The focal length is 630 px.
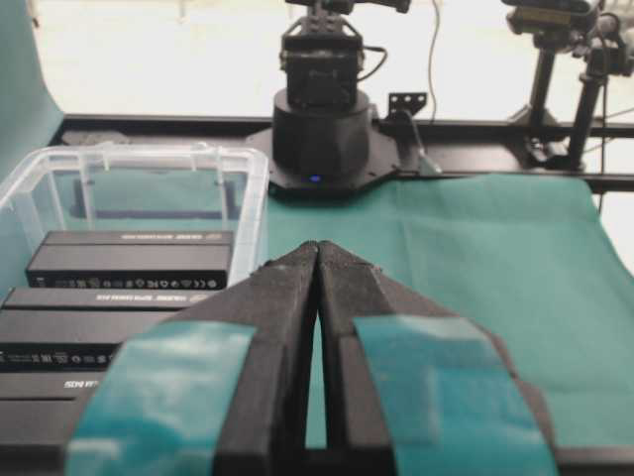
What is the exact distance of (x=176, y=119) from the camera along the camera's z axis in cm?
90.4

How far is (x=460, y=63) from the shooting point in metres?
2.729

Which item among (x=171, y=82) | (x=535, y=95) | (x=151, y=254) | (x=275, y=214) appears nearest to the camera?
(x=151, y=254)

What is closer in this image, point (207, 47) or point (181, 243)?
point (181, 243)

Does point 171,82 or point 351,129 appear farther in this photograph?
point 171,82

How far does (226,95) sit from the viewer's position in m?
2.419

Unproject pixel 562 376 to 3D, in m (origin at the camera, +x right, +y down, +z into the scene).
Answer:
(0.213, 0.119, 0.526)

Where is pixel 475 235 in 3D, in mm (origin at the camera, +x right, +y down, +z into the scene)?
(189, 2, 704)

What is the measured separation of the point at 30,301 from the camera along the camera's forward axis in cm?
41.2

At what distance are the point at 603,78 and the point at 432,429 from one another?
837 millimetres

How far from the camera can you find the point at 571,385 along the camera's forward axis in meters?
0.517

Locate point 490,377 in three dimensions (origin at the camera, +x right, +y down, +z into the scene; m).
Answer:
(0.025, 0.020, 0.087)

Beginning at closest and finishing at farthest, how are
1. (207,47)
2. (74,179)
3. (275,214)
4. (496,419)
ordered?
(496,419) < (74,179) < (275,214) < (207,47)

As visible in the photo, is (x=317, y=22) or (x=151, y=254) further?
(x=317, y=22)

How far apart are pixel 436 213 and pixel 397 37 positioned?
2389 millimetres

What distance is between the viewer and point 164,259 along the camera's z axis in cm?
46.1

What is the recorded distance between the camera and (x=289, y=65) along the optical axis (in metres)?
0.738

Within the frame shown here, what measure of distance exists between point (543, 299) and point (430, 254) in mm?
123

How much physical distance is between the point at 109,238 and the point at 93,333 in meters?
0.103

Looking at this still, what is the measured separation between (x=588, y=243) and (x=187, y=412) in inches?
27.51

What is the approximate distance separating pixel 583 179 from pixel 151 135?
23.21 inches

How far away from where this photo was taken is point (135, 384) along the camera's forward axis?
81 mm

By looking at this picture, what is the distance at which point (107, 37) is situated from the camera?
3.053m
